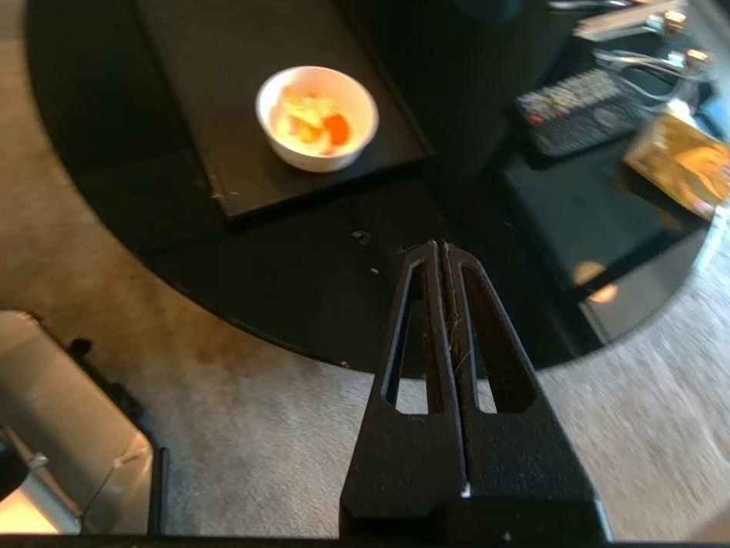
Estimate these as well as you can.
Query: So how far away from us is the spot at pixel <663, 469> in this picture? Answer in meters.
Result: 0.948
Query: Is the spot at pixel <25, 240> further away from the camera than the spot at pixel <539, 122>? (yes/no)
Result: yes
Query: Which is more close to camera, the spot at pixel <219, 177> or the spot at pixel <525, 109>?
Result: spot at pixel <219, 177>
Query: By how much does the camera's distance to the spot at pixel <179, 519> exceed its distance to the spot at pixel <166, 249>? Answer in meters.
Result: 0.300
